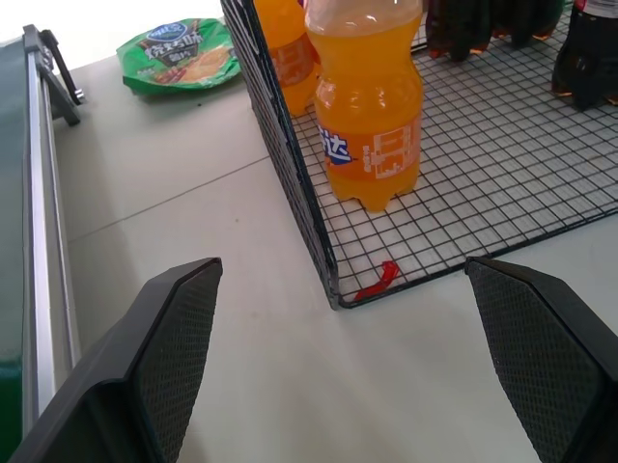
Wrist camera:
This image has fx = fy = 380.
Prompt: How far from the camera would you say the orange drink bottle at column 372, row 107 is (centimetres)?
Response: 20.1

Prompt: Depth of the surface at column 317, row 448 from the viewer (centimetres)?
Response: 16.8

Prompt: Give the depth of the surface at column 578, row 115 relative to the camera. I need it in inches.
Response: 11.3

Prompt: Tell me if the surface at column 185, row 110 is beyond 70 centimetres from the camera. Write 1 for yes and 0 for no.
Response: 0

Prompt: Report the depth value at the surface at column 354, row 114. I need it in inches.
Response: 8.0

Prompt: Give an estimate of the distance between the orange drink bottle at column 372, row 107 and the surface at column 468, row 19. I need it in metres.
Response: 0.200

